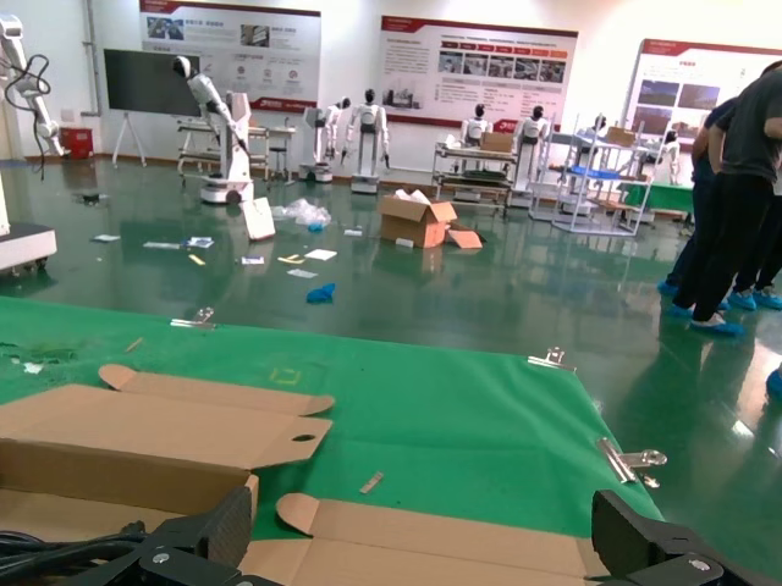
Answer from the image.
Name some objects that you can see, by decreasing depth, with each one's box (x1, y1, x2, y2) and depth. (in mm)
1. white humanoid robot: [299, 98, 351, 183]; 6445 mm
2. red box: [60, 127, 94, 159]; 6206 mm
3. white humanoid robot: [342, 89, 390, 194]; 6193 mm
4. wall poster board: [139, 0, 321, 112]; 6124 mm
5. white humanoid robot: [453, 104, 494, 203]; 5944 mm
6. cardboard box: [480, 133, 513, 153]; 5927 mm
7. wall poster board: [380, 16, 578, 132]; 5917 mm
8. white humanoid robot: [511, 105, 550, 208]; 5730 mm
9. black display screen: [104, 49, 199, 116]; 5660 mm
10. wall poster board: [623, 39, 782, 144]; 5426 mm
11. cardboard box: [605, 127, 635, 148]; 5234 mm
12. white plastic bag: [271, 198, 331, 226]; 4989 mm
13. white humanoid robot: [172, 56, 254, 204]; 4881 mm
14. cardboard box: [379, 195, 457, 248]; 4198 mm
15. white humanoid robot: [0, 13, 64, 271]; 2795 mm
16. open brown cardboard box: [0, 366, 332, 541]; 423 mm
17. cardboard box: [241, 493, 607, 586]; 410 mm

